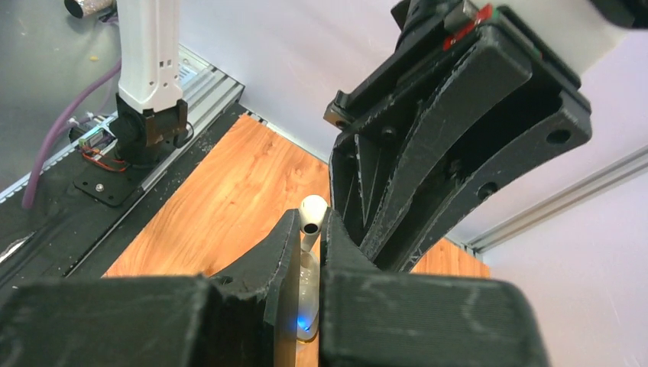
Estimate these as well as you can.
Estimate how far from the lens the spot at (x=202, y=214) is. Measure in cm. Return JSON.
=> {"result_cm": 54.2}
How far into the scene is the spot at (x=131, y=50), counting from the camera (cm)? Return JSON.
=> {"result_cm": 37.2}
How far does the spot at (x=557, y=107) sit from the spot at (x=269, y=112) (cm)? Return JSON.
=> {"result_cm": 72.7}
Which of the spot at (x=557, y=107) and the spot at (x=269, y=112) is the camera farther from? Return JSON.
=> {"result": "spot at (x=269, y=112)"}
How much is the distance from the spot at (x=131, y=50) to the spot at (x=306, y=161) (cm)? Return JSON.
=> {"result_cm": 41.3}
